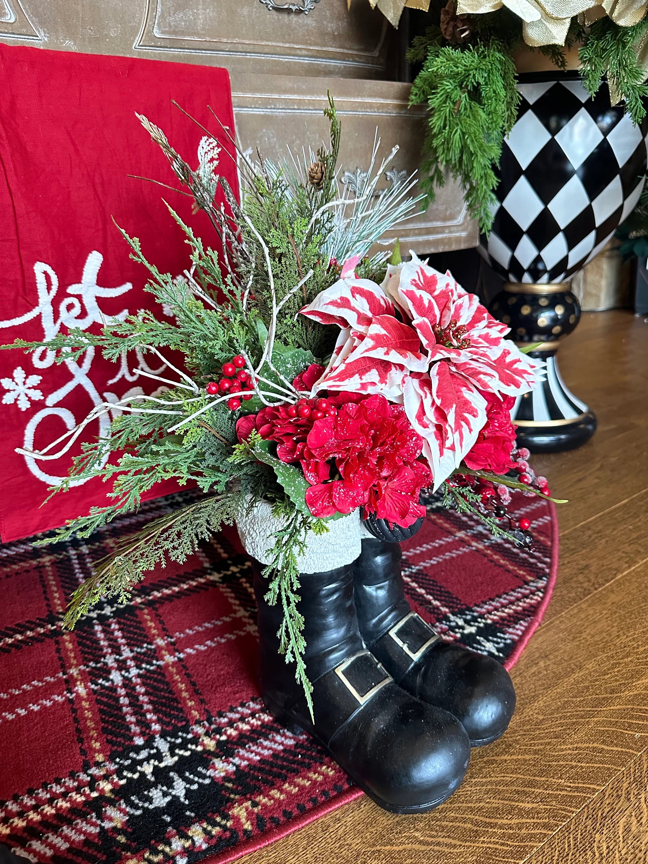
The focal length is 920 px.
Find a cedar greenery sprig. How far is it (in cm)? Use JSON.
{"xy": [466, 118], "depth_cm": 117.4}
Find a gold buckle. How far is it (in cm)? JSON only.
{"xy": [351, 686], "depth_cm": 82.5}
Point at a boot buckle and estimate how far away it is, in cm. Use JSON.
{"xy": [414, 636], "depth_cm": 90.0}
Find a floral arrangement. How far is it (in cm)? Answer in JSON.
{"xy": [299, 378], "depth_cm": 78.2}
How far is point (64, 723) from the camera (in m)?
0.901
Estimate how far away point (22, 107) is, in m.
0.965
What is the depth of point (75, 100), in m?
0.998
